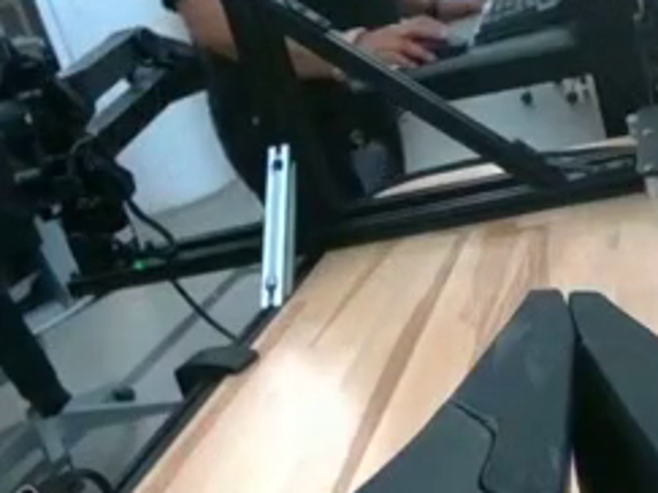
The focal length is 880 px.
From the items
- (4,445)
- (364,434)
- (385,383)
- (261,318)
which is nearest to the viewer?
(364,434)

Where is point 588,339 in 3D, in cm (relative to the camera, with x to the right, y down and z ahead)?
(2.7, 1.0, 8.8)

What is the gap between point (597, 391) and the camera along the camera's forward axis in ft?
0.270

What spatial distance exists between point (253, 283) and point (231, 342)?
172 millimetres

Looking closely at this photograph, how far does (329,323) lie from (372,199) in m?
0.226

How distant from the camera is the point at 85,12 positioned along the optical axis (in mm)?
4206

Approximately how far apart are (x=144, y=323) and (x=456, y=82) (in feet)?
6.415

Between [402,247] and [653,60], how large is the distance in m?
0.268

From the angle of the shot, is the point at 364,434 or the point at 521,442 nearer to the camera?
the point at 521,442

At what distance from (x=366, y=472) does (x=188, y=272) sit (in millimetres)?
462

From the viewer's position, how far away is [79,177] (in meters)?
0.898

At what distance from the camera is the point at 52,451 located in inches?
91.60

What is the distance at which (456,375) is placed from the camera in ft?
1.767

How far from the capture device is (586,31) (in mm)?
1223

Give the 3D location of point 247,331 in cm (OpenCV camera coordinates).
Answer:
(-5.9, 6.5, 70.8)

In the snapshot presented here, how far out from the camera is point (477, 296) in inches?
24.96

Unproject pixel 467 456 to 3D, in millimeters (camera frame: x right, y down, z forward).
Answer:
(10, 16, 66)

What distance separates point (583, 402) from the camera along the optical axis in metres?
0.086

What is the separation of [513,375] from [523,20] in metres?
1.316

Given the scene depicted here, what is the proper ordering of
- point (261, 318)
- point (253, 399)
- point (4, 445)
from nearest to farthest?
point (253, 399) → point (261, 318) → point (4, 445)

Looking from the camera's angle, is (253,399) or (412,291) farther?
(412,291)

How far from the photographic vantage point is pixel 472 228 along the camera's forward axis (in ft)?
2.519
